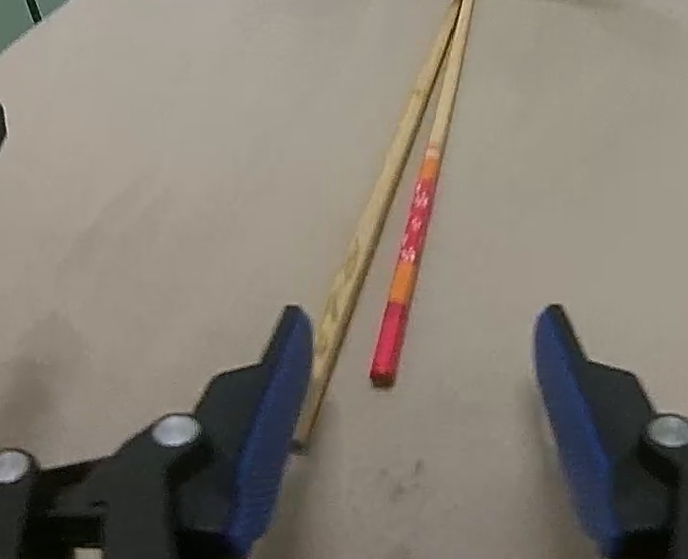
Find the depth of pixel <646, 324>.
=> Approximately 5.5 in.
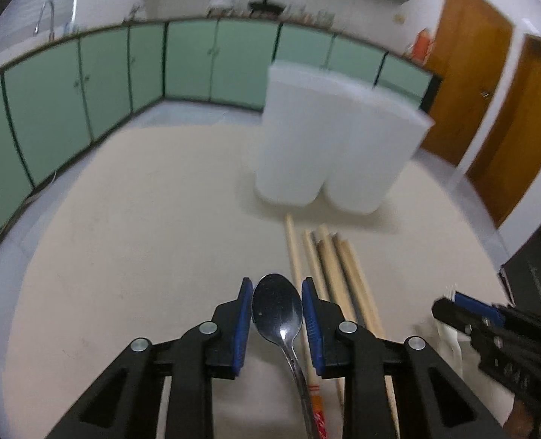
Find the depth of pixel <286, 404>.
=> Approximately 4.2 in.
